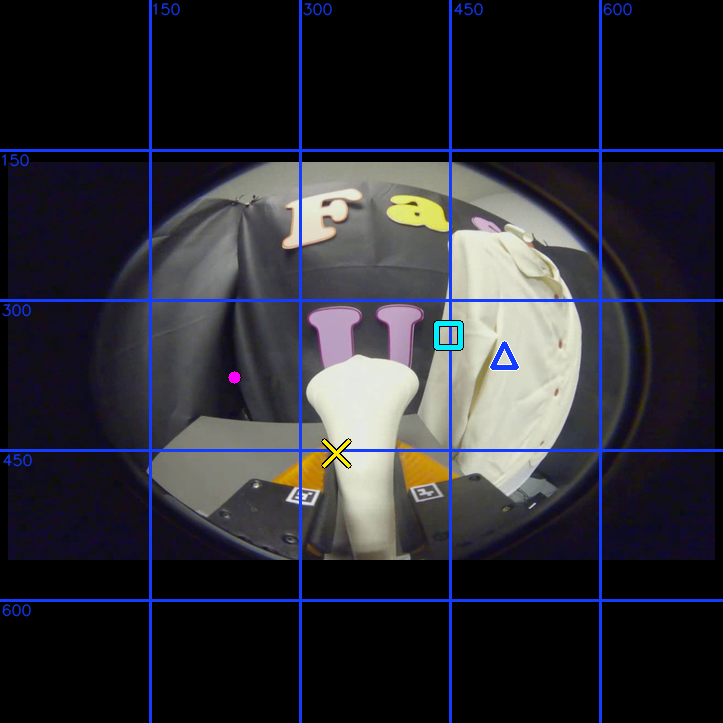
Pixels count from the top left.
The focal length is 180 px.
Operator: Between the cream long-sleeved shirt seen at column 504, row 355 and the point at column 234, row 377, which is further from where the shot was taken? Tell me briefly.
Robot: Looks like the point at column 234, row 377.
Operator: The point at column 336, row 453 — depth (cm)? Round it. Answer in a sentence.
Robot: The point at column 336, row 453 sits about 11 cm away.
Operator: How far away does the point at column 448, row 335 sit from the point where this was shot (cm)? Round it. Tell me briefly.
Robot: Close to 22 cm.
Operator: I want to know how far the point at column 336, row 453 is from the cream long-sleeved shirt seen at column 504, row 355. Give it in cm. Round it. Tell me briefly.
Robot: About 20 cm.
